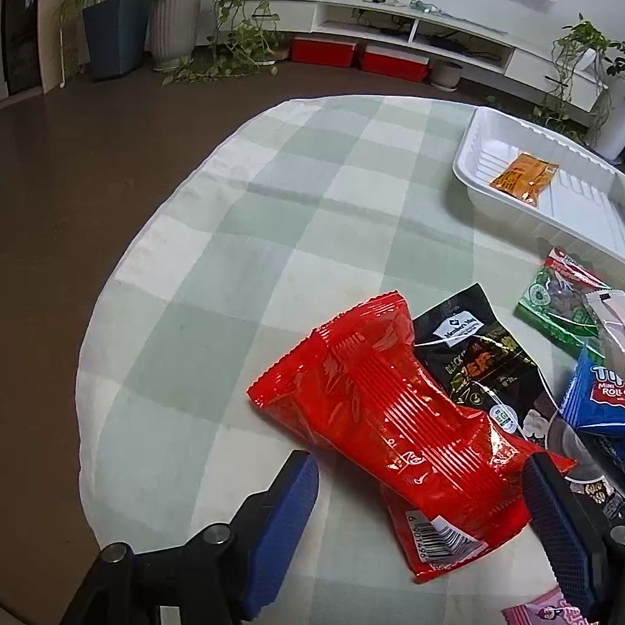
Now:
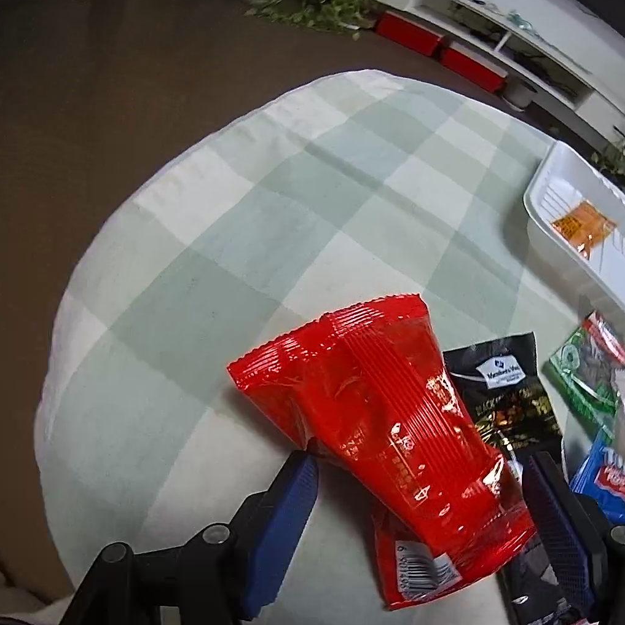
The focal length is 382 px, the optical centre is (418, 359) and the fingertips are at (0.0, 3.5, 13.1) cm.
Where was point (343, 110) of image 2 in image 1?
[272, 146]
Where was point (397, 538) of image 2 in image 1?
[405, 510]
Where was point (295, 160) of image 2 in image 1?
[241, 202]
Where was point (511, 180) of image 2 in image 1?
[442, 157]
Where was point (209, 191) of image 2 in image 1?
[175, 251]
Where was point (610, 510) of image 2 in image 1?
[612, 422]
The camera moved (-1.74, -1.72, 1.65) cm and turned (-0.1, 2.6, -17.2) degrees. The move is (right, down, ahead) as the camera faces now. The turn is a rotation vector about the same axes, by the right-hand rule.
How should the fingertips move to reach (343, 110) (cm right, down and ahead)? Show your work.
Same point in image 1: (272, 146)
Lens distortion: too large to triangulate
Depth ≈ 23.1 cm
Right of the camera ≈ -5.5 cm
Down from the camera ≈ -18.1 cm
From the fingertips = (right, down, depth) − fingertips = (-5.5, -18.1, 23.1) − (0.0, 3.5, 13.1) = (-5.5, -21.6, 10.0) cm
Between the fingers? no
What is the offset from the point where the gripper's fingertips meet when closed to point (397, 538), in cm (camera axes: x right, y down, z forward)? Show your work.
Same point in image 1: (405, 510)
Lens distortion: too large to triangulate
Depth ≈ 12.5 cm
Right of the camera ≈ -0.8 cm
Down from the camera ≈ 6.4 cm
From the fingertips = (right, down, depth) − fingertips = (-0.8, 6.4, 12.5) − (0.0, 3.5, 13.1) = (-0.8, 2.9, -0.6) cm
Between the fingers? no
